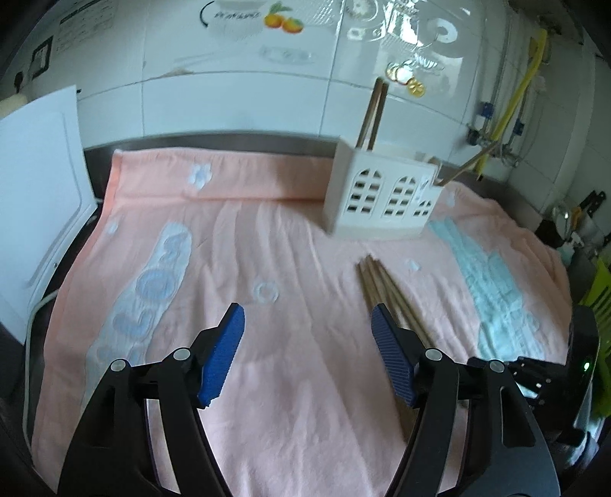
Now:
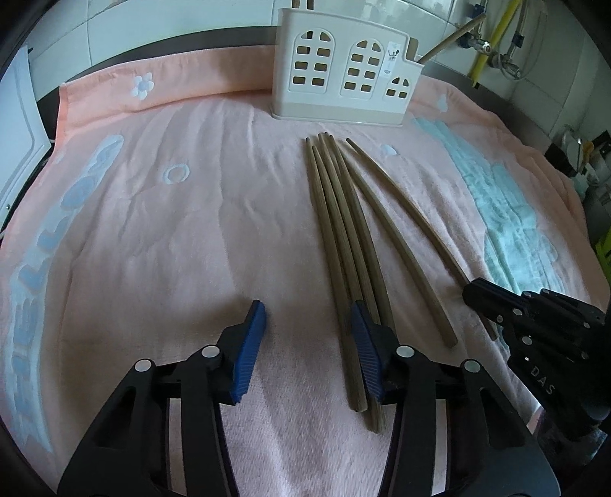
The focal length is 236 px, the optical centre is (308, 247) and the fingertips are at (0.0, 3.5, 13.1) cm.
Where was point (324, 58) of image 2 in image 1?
[373, 191]
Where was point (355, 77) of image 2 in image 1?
[394, 205]
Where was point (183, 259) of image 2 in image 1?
[297, 368]
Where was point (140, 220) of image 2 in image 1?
[249, 334]
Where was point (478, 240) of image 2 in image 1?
[474, 333]
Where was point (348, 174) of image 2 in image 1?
[391, 298]
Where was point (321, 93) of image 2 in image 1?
[367, 218]
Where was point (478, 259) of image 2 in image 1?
[473, 348]
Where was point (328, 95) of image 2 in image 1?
[372, 219]
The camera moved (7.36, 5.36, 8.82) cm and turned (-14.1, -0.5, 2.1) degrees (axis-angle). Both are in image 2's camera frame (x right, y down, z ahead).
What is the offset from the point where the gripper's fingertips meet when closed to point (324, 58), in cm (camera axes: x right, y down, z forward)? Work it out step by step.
Same point in image 1: (373, 191)
Lens distortion: too large to triangulate
Depth by eye ≈ 19.8 cm
Right of the camera ≈ 1.8 cm
Down from the camera ≈ -20.8 cm
From the fingertips = (right, down, depth) - fingertips = (1.8, -20.8, 19.8) - (0.0, 3.5, 13.1) = (1.8, -24.3, 6.7) cm
Would closing now pinch that exact spot? no
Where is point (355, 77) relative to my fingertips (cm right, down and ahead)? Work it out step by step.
Same point in image 1: (394, 205)
Lens distortion: too large to triangulate
Depth by eye ≈ 22.2 cm
Right of the camera ≈ 5.6 cm
Down from the camera ≈ -20.0 cm
From the fingertips = (right, down, depth) - fingertips = (5.6, -20.0, 22.2) - (0.0, 3.5, 13.1) = (5.6, -23.5, 9.1) cm
Would closing now pinch that exact spot? no
